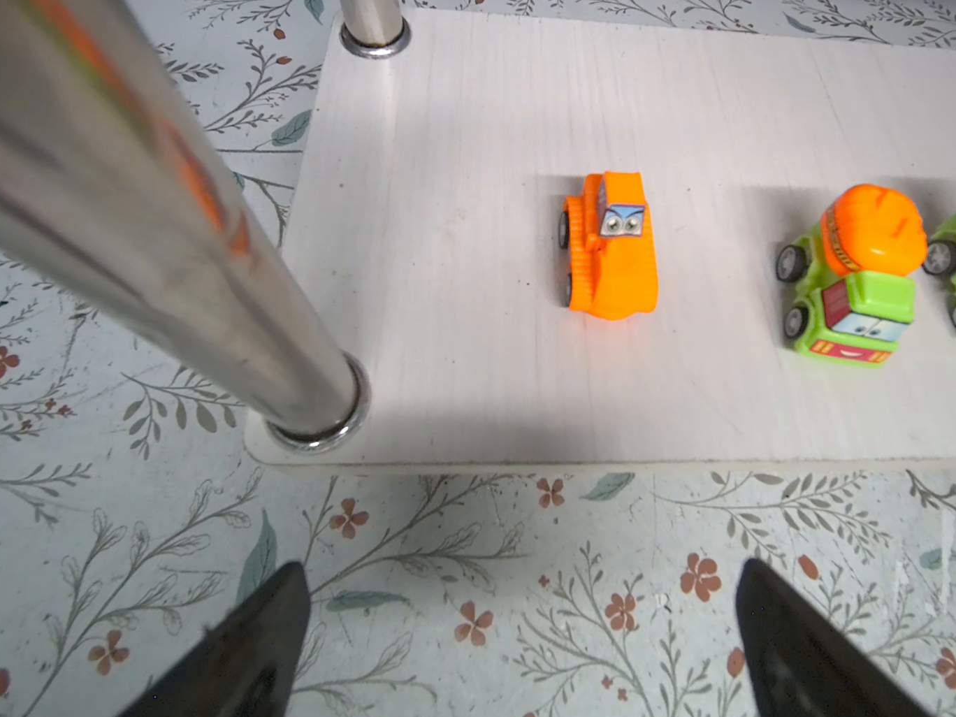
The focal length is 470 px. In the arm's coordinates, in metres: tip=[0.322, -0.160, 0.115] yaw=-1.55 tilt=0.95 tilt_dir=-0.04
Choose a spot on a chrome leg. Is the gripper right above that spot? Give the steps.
Chrome leg: at (316, 400)
Where the gripper would land: (496, 588)
Gap right in the picture ≈ -0.051 m
Gap up in the picture ≈ 0.041 m
Picture right, in the arm's axes = (cos(yaw), sin(yaw)) = (cos(-1.55), sin(-1.55)) = (0.021, -1.000)
Picture up, in the arm's axes = (-sin(yaw), cos(yaw)) = (1.000, 0.021)
Move = gap right × picture right + gap up × picture up = -0.051 × (0.021, -1.000) + 0.041 × (1.000, 0.021) = (0.040, 0.052) m
Target = tip + move = (0.322, -0.160) + (0.040, 0.052) = (0.362, -0.108) m
Distance to move = √(0.040² + 0.052²) = 0.066 m
Lined up (within 0.02 m)? 0.066 ≥ 0.02, so no
